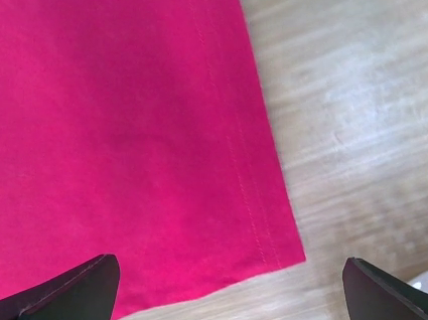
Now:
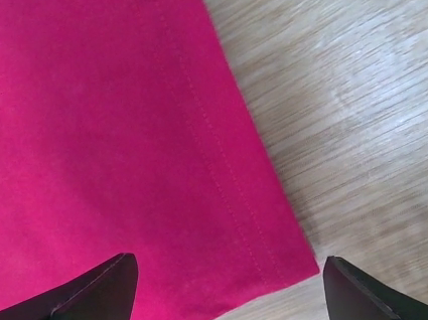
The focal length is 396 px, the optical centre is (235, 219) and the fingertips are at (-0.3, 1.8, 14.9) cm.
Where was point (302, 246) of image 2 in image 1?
[296, 239]
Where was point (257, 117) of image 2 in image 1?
[277, 141]
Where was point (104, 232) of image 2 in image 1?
[148, 212]
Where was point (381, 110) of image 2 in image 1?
[363, 148]
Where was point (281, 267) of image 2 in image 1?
[279, 253]
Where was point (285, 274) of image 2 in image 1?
[281, 259]
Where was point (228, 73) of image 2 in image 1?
[262, 108]
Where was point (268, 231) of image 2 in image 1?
[273, 225]
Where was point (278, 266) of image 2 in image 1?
[277, 252]
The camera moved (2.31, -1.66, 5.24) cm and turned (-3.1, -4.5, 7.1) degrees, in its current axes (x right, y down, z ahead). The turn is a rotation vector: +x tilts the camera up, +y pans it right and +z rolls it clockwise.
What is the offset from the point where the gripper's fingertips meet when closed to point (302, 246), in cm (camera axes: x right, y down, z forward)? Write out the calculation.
Same point in image 1: (296, 239)
Lens distortion: small
Corrected for the turn = (296, 239) rotated by (3.1, 4.5, -7.1) degrees = (329, 208)
Disparity in y = 208 - 246 = -38 px
Pixels from centre = 208 - 219 = -11 px
Depth = (focal length × move down - pixels from centre × move ahead) / disparity = (396 × (-1.66) - (-11) × 5.24) / (-38) = (-657.36 - (-57.64)) / (-38) = -599.72 / (-38) = 15.8 cm
Right of the camera = (x - centre x) × depth / focal length = (302 - 235) × 15.8 / 396 = 2.7 cm
Down from the camera = (y - centre y) × depth / focal length = (246 - 219) × 15.8 / 396 = 1.1 cm
Offset = (right, down, depth) - fingertips = (2.7, 1.1, 15.8) - (-0.3, 1.8, 14.9) = (3.0, -0.7, 0.9) cm
Would closing now pinch that exact spot? maybe
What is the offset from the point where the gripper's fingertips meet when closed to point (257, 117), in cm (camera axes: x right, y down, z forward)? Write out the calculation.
Same point in image 1: (277, 141)
Lens distortion: small
Corrected for the turn = (277, 141) rotated by (3.1, 4.5, -7.1) degrees = (298, 111)
Disparity in x = 298 - 257 = 41 px
Pixels from centre = 298 - 235 = 63 px
Depth = (focal length × move right - pixels from centre × move ahead) / disparity = (396 × 2.31 - 63 × 5.24) / 41 = (914.76 - 330.12) / 41 = 584.64 / 41 = 14.3 cm
Right of the camera = (x - centre x) × depth / focal length = (257 - 235) × 14.3 / 396 = 0.8 cm
Down from the camera = (y - centre y) × depth / focal length = (117 - 219) × 14.3 / 396 = -3.7 cm
Offset = (right, down, depth) - fingertips = (0.8, -3.7, 14.3) - (-0.3, 1.8, 14.9) = (1.1, -5.5, -0.6) cm
Would closing now pinch that exact spot? no
